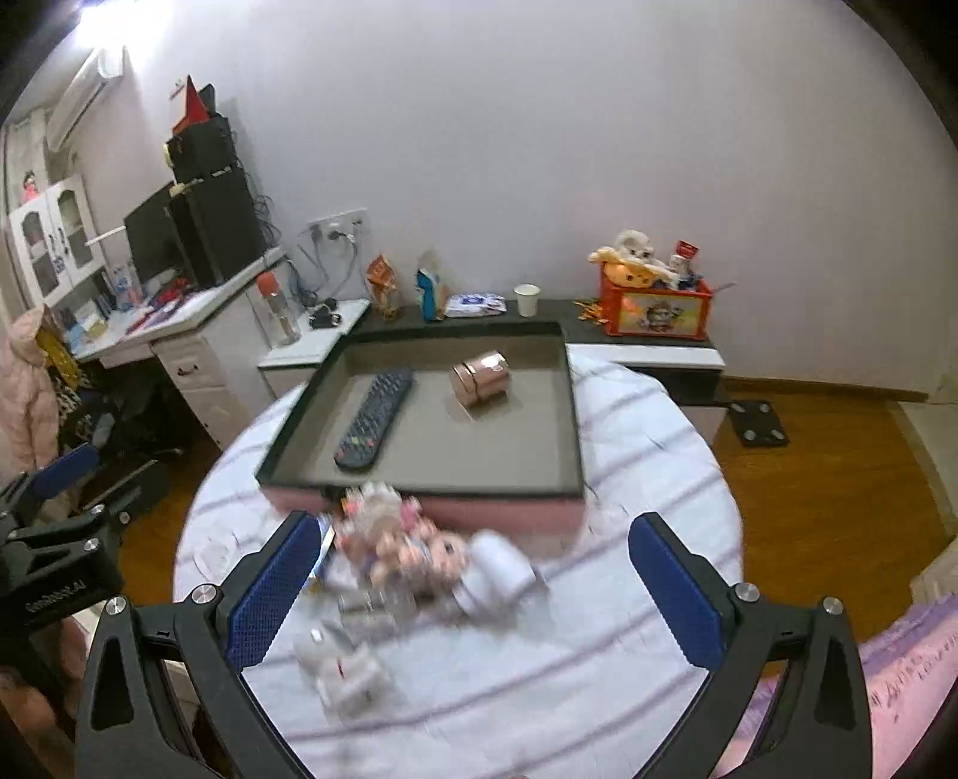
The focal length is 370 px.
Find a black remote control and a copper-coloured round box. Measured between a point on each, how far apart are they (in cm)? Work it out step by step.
Black remote control: pixel (376, 418), depth ≈ 38.4 cm
Copper-coloured round box: pixel (481, 377), depth ≈ 36.9 cm
Difference in the image plane ≈ 11.8 cm
Depth difference = 38.4 − 36.9 = 1.5 cm
Distance = √(difference in the image plane² + depth difference²) = √(11.8² + 1.5²) = 11.9 cm
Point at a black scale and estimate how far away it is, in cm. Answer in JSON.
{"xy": [758, 422], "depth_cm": 117.9}
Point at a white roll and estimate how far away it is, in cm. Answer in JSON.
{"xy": [497, 572], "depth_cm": 22.0}
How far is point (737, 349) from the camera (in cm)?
121.5
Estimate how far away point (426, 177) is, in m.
0.998
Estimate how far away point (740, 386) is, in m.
1.310
